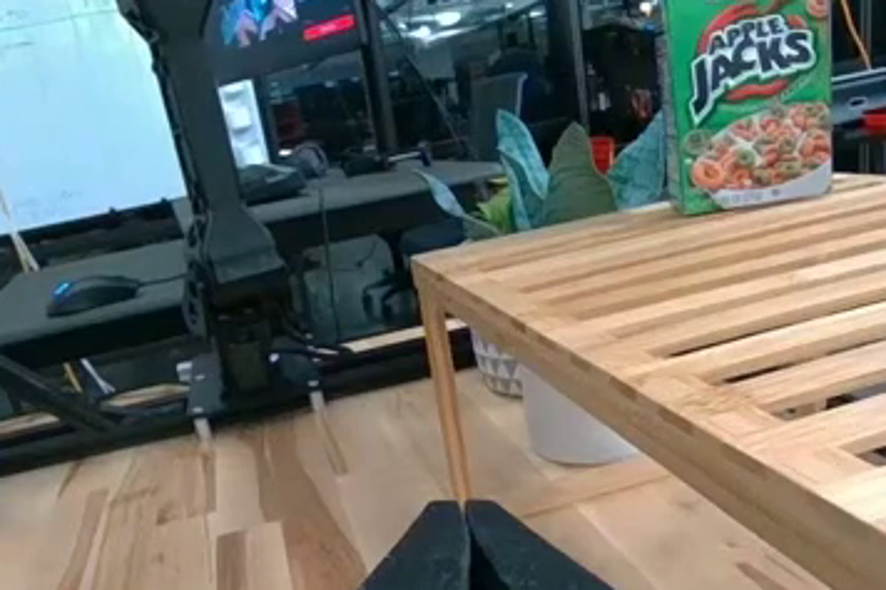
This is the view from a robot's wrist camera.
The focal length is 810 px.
Query: Should the arm shift up or down, in the image from its camera, to be aimed at the green cereal box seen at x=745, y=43? Tell me briefly.
Result: That's a move up.
Query: how far till the fingertips are even with the green cereal box
Tell me briefly.
Result: That'd be 32.9 centimeters.
Query: I need to center on the green cereal box. Shift left or right? Tell me briefly.
Result: Right, I think.
